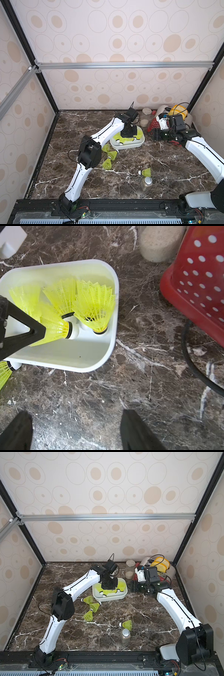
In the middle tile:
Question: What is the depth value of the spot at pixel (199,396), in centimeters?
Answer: 26.9

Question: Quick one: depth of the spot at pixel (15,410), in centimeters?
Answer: 31.2

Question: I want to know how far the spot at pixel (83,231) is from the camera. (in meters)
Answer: 0.345

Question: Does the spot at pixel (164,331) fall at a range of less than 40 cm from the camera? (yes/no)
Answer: Yes

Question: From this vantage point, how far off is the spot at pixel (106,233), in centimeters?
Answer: 33.4

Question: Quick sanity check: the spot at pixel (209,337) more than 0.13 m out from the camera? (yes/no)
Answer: Yes

